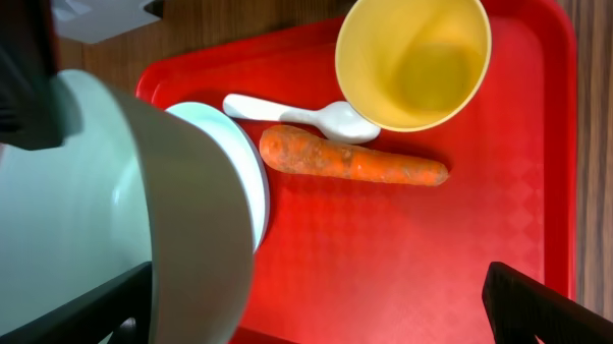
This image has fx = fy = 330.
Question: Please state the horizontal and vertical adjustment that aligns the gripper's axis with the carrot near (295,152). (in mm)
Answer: left: 23 millimeters, down: 32 millimeters

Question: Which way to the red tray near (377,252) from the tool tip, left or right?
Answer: right

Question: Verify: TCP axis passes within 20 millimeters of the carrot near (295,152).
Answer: no

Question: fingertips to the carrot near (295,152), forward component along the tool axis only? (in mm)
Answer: 158 millimeters

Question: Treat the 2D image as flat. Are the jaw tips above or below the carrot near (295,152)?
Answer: below

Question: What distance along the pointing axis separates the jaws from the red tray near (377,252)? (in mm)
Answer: 137 millimeters

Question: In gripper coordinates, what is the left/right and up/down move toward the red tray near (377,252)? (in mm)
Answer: right: 41 millimeters, down: 111 millimeters

